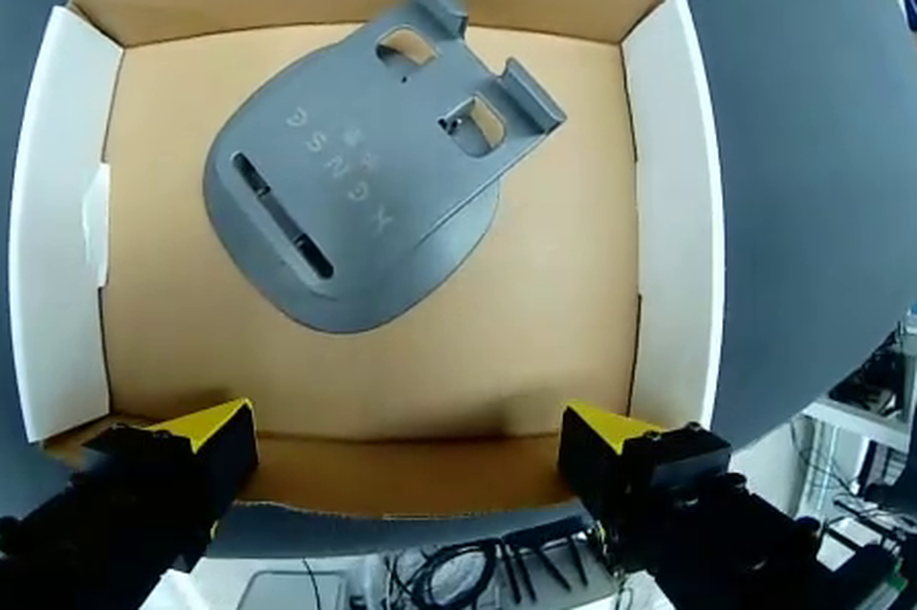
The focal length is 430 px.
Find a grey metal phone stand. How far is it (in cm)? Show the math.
Location: (359, 177)
Opposite edges: (288, 66), (466, 259)
Size in the image = √((466 - 288)² + (259 - 66)²) = 263 px
Real size ≈ 7.1 cm
Depth = focal length × real size / size in the image = 430 × 7.1 / 263 = 11.6 cm
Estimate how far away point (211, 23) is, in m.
0.116
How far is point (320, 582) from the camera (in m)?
0.725
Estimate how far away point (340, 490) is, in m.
0.096
